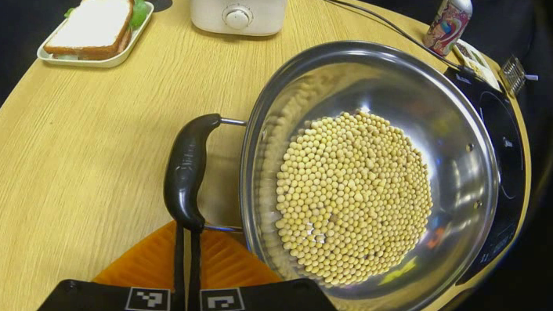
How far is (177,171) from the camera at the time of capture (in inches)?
4.91

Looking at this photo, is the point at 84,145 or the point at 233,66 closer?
the point at 84,145

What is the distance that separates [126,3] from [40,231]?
0.318m

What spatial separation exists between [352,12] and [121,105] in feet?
1.399

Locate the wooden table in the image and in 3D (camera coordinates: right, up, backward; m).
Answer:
(70, 161), at (-0.177, -0.014, -0.165)

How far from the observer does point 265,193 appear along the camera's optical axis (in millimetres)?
201

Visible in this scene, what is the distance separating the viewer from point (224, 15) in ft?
0.776

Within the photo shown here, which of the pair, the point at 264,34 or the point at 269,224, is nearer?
the point at 269,224

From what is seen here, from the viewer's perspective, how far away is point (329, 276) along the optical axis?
190mm

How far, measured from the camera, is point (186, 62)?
24.4 centimetres

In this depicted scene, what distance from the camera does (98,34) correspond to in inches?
7.55

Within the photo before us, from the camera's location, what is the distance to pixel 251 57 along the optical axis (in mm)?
269

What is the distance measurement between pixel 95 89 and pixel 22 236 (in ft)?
0.619

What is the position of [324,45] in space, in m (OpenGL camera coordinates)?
(0.049, 0.106, -0.201)

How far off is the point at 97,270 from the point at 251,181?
0.143 m

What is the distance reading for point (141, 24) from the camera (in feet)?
0.785

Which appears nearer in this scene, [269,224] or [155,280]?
[155,280]

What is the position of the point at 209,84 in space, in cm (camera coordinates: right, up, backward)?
(-6.6, 8.1, -23.8)
